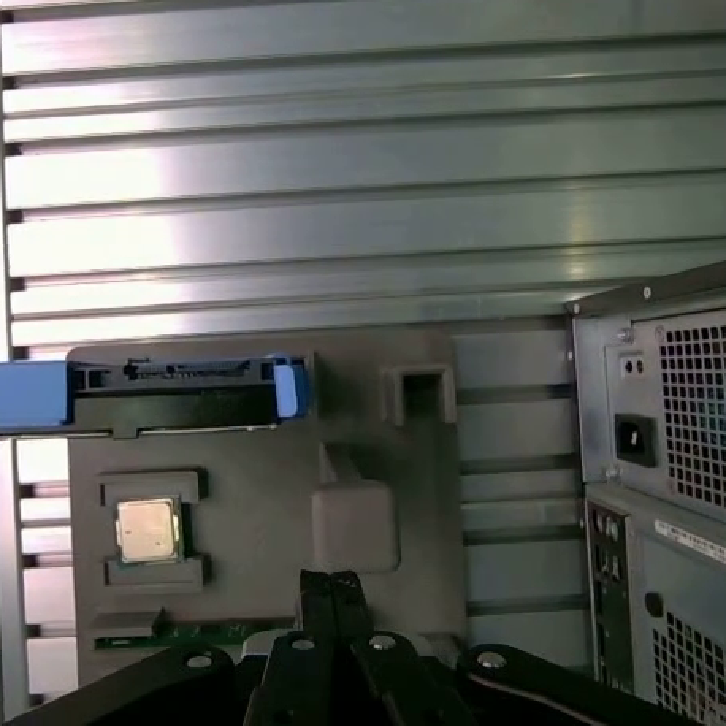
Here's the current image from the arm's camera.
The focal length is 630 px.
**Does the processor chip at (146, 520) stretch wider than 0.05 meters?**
no

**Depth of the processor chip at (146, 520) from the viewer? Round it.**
13 inches

